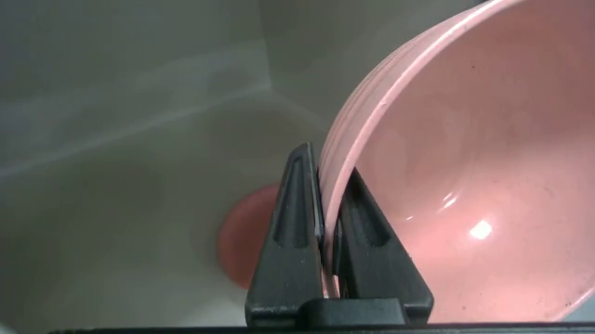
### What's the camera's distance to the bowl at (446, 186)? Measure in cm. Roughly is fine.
The bowl at (446, 186) sits about 16 cm away.

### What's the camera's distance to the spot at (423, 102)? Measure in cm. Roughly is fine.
Looks like 14 cm.

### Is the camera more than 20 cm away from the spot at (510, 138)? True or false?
False

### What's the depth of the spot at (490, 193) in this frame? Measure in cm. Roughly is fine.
Looks like 16 cm.

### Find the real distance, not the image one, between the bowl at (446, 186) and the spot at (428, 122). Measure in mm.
I'd say 38 mm.

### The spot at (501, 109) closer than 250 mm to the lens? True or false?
True

